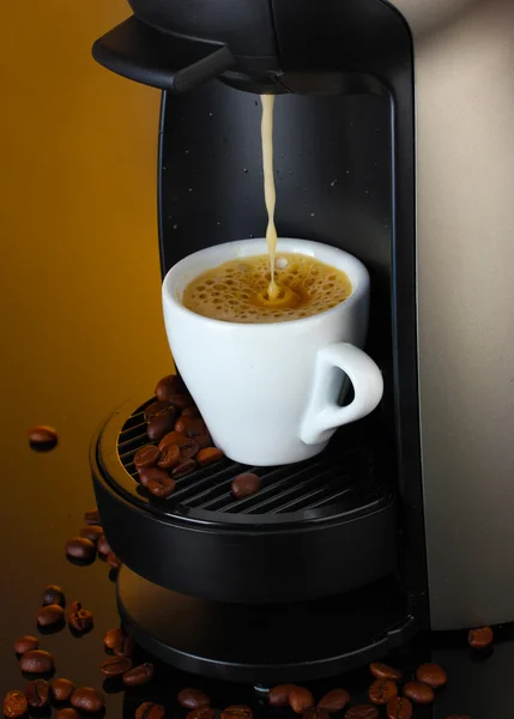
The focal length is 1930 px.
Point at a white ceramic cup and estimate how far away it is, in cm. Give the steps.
Location: (273, 363)
Endpoints: (163, 284), (357, 418)
Apparent size = √((357 - 163)² + (418 - 284)²) = 236 px
Real size ≈ 7.4 cm
Depth = focal length · real size / apparent size = 1930 · 7.4 / 236 = 60.5 cm
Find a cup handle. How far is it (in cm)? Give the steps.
Location: (331, 388)
Endpoints: (309, 443), (362, 351)
Apparent size = √((362 - 309)² + (443 - 351)²) = 106 px
Real size ≈ 3.3 cm
Depth = focal length · real size / apparent size = 1930 · 3.3 / 106 = 60.1 cm
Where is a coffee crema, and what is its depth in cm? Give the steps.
Location: (253, 287)
Endpoints: (182, 296), (350, 283)
Apparent size = √((350 - 182)² + (296 - 283)²) = 169 px
Real size ≈ 5.5 cm
Depth = focal length · real size / apparent size = 1930 · 5.5 / 169 = 62.8 cm
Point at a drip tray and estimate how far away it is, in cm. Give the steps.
Location: (259, 529)
Endpoints: (101, 509), (395, 526)
Apparent size = √((395 - 101)² + (526 - 509)²) = 294 px
Real size ≈ 9.1 cm
Depth = focal length · real size / apparent size = 1930 · 9.1 / 294 = 59.7 cm
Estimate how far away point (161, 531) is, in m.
0.60
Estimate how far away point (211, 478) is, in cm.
61.9
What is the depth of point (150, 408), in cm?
65.6
